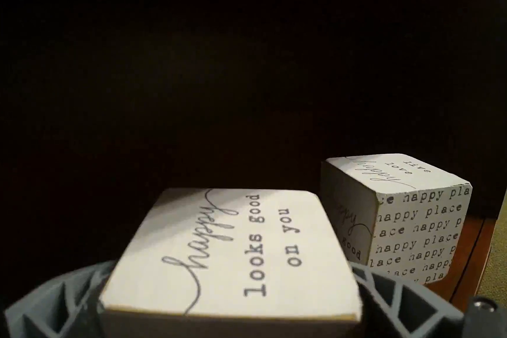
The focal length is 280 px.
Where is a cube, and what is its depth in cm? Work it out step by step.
Pixel: (231, 300)
Edges: (100, 308), (360, 312)
Size in the image = √((360 − 100)² + (312 − 308)²) = 260 px
Actual size ≈ 7.5 cm
Distance = focal length × actual size ÷ size in the image = 280 × 7.5 ÷ 260 = 8.1 cm
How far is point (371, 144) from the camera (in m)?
0.516
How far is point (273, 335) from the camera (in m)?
0.080
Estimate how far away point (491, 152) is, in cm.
38.5
